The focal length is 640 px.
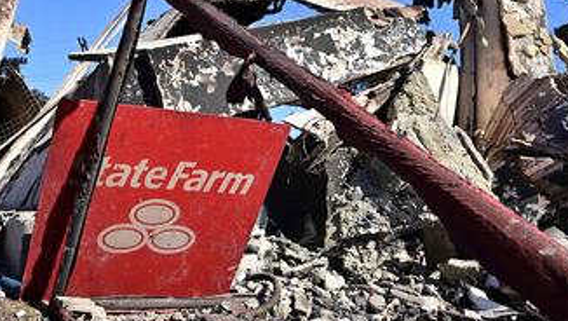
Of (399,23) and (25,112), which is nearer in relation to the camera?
(399,23)

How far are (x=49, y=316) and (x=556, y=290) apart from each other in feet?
7.98

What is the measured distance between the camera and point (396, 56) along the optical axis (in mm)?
5715

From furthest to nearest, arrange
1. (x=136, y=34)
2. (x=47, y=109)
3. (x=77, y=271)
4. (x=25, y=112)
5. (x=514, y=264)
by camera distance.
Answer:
(x=25, y=112) > (x=47, y=109) > (x=77, y=271) > (x=136, y=34) > (x=514, y=264)

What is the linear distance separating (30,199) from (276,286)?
268 centimetres

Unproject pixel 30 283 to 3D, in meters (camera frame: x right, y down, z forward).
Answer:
(-1.16, 0.56, 2.84)

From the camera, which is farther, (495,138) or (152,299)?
(495,138)

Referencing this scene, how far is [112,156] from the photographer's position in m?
2.68

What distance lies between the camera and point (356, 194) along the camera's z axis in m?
4.44

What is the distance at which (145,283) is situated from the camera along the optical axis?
2991mm

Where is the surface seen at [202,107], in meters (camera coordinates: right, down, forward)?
(-0.63, -0.41, 4.91)

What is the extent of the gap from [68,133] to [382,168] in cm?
251

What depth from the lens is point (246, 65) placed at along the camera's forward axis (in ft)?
5.29

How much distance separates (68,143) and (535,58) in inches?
199

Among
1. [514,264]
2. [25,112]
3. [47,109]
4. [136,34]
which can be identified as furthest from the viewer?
[25,112]

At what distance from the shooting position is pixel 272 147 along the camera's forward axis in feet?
9.97

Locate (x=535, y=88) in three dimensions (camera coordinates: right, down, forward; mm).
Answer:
(2112, -624, 5659)

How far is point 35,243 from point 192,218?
72cm

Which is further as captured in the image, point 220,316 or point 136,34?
point 220,316

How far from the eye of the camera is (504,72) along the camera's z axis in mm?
6273

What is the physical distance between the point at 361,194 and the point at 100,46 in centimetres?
449

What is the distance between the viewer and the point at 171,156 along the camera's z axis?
2.80m

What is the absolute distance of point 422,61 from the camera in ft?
19.9
